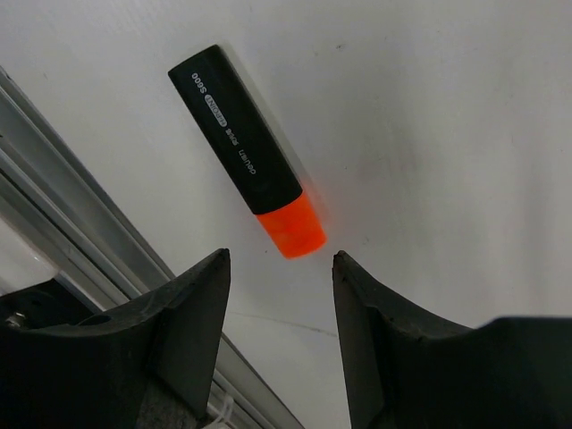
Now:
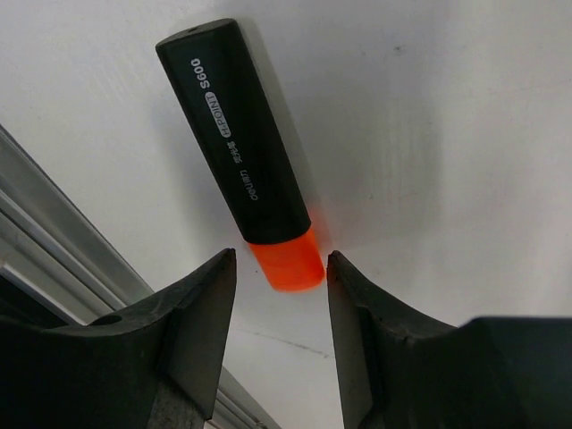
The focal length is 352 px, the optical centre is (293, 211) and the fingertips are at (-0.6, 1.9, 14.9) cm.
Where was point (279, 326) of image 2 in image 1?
[292, 308]
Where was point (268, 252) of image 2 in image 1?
[272, 219]
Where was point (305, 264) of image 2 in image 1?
[305, 227]
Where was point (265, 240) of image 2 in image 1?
[268, 209]
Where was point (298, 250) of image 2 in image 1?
[297, 214]
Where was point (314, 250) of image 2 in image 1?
[309, 215]
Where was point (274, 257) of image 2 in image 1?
[279, 223]
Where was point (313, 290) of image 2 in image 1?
[318, 253]
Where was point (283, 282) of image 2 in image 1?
[291, 247]
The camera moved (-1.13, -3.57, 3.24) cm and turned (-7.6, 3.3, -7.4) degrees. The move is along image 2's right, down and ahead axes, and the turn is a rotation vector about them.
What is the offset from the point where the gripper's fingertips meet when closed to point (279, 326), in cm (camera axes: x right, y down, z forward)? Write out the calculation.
Match in image 1: (292, 308)
Lens distortion: small
Corrected for the turn = (292, 308) rotated by (7.6, -3.3, 7.4) degrees = (263, 257)
Disparity in y = 257 - 326 = -69 px
Pixels from centre = 257 - 211 = 46 px
Depth = (focal length * move down - pixels from centre * move ahead) / disparity = (352 * (-3.57) - 46 * 3.24) / (-69) = (-1256.64 - 149.04) / (-69) = -1405.68 / (-69) = 20.4 cm
Right of the camera = (x - centre x) * depth / focal length = (279 - 293) * 20.4 / 352 = -0.8 cm
Down from the camera = (y - centre y) * depth / focal length = (326 - 211) * 20.4 / 352 = 6.7 cm
From the fingertips = (right, down, depth) - fingertips = (-0.8, 6.7, 20.4) - (-0.6, 1.9, 14.9) = (-0.2, 4.8, 5.5) cm
Between the fingers? no
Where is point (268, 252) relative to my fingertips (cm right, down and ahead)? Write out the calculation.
Match in image 1: (272, 219)
Lens distortion: small
Corrected for the turn = (272, 219) rotated by (7.6, -3.3, 7.4) degrees = (254, 168)
Disparity in y = 168 - 252 = -84 px
Pixels from centre = 168 - 211 = -43 px
Depth = (focal length * move down - pixels from centre * move ahead) / disparity = (352 * (-3.57) - (-43) * 3.24) / (-84) = (-1256.64 - (-139.32)) / (-84) = -1117.32 / (-84) = 13.3 cm
Right of the camera = (x - centre x) * depth / focal length = (268 - 293) * 13.3 / 352 = -0.9 cm
Down from the camera = (y - centre y) * depth / focal length = (252 - 211) * 13.3 / 352 = 1.5 cm
From the fingertips = (right, down, depth) - fingertips = (-0.9, 1.5, 13.3) - (-0.6, 1.9, 14.9) = (-0.3, -0.4, -1.6) cm
Between the fingers? maybe
